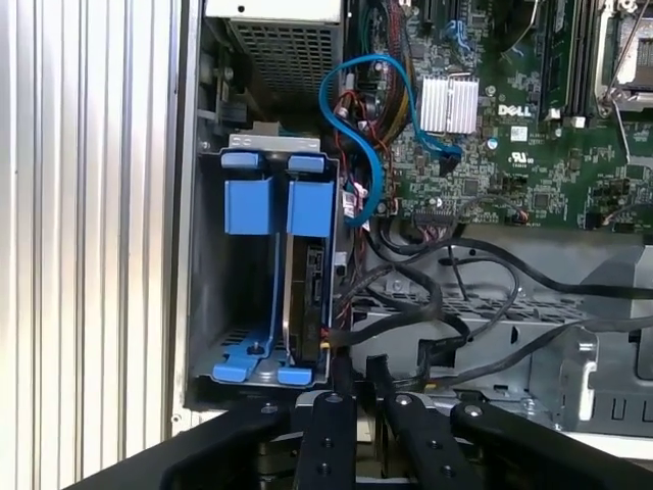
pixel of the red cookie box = no red cookie box visible
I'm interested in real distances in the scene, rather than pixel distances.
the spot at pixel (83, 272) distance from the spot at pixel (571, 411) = 37.7 cm
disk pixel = (311, 296)
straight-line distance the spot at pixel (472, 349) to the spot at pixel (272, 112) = 22.0 cm
